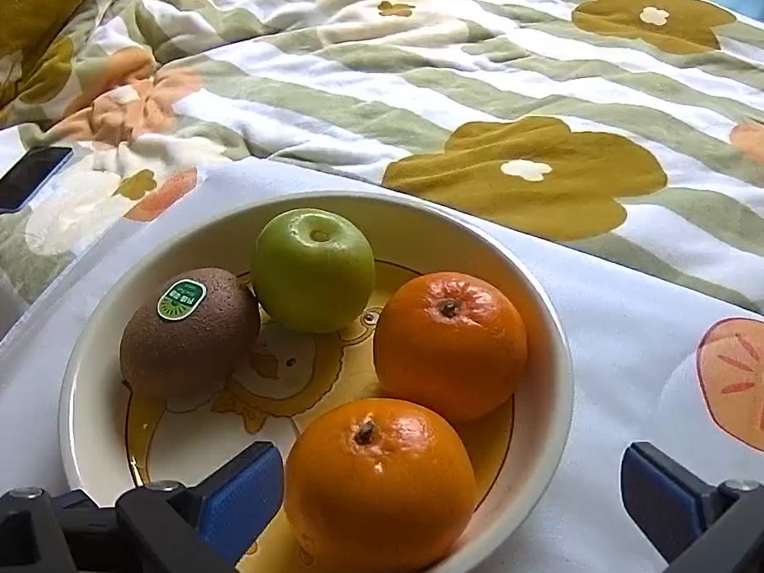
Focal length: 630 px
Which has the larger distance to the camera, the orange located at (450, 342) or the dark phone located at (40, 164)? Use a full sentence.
Of the orange located at (450, 342) and the dark phone located at (40, 164), the camera is farther from the dark phone.

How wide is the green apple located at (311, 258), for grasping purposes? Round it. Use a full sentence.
A grasp on the green apple located at (311, 258) requires a jaw opening of about 5 cm.

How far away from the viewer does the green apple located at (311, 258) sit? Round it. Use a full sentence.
Looking through the camera, the green apple located at (311, 258) is about 24 cm away.

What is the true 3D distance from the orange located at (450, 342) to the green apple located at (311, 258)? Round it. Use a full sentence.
The vector from the orange located at (450, 342) to the green apple located at (311, 258) has a length of 7 cm.

